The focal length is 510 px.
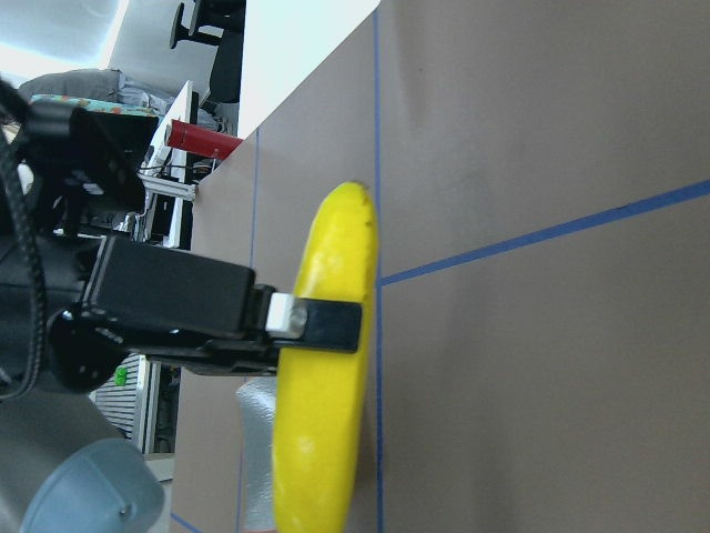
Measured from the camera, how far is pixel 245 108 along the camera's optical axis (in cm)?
140.4

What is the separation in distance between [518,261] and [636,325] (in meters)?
0.119

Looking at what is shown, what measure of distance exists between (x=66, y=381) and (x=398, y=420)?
1.283 feet

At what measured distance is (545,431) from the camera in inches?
16.50

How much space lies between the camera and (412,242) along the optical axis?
59.2 cm

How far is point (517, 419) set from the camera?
443mm

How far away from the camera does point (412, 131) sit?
0.618m

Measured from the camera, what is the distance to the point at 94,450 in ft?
1.015

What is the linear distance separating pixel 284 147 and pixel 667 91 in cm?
65.8

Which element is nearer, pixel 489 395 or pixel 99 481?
pixel 99 481

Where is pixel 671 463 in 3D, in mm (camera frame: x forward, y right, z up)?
(339, 210, -132)

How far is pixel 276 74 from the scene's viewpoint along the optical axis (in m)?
1.248

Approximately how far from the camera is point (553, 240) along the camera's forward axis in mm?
437

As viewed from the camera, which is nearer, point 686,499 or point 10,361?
point 10,361

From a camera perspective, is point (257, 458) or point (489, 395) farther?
point (257, 458)

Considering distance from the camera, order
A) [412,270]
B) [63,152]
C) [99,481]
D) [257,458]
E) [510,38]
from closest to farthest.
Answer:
1. [63,152]
2. [99,481]
3. [510,38]
4. [412,270]
5. [257,458]

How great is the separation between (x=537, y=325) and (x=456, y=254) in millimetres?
123

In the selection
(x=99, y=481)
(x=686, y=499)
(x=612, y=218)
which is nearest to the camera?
(x=99, y=481)

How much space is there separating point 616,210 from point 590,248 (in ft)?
0.113

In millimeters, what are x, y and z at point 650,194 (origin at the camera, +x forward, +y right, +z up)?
(374, 216, 51)

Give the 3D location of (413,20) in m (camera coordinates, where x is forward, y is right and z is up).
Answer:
(0.645, 0.073, 0.308)

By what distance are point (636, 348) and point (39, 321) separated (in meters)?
0.372

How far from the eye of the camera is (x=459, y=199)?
536mm
